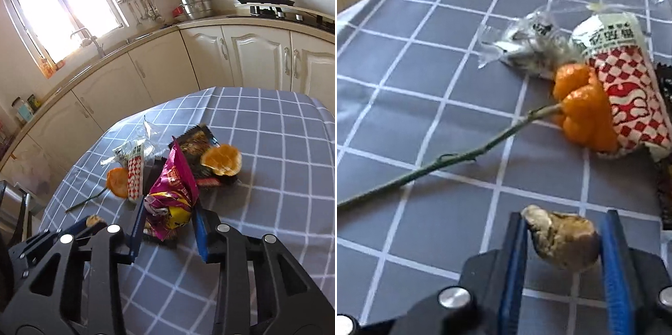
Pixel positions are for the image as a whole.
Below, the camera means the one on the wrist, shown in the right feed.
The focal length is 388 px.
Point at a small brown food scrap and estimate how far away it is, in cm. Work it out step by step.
Position in the image: (563, 239)
Edges: (553, 263), (564, 213)
Apparent span = sqrt((564 - 553)^2 + (263 - 213)^2) = 51 px
Physical span: about 1.6 cm
Distance from the camera = focal length * physical span / apparent span = 388 * 1.6 / 51 = 12.2 cm
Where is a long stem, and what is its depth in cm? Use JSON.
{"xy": [446, 160], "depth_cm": 14.8}
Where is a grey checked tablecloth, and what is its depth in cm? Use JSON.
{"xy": [370, 97], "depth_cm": 16.4}
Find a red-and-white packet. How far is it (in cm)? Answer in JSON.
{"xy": [621, 91], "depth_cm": 16.7}
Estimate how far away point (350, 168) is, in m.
0.139
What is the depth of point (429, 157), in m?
0.150
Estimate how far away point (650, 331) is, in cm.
7.0
